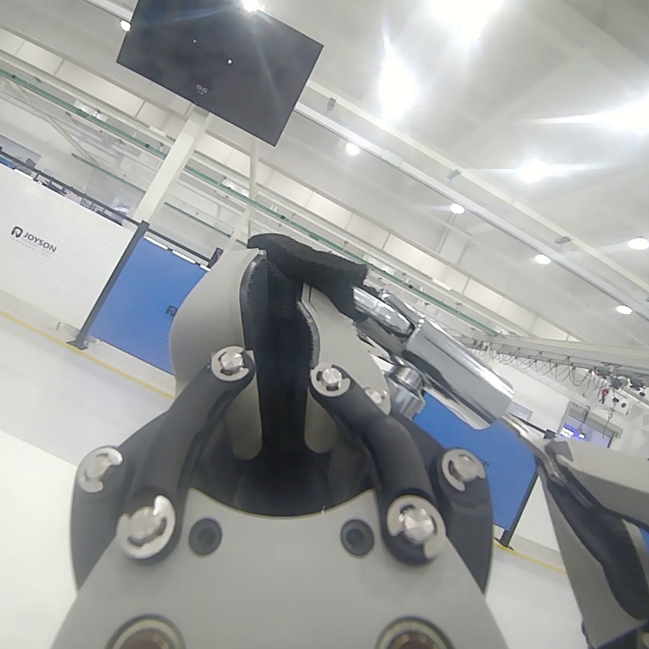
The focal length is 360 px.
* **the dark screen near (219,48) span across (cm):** 97
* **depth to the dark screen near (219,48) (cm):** 330
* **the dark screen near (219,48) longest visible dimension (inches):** 69
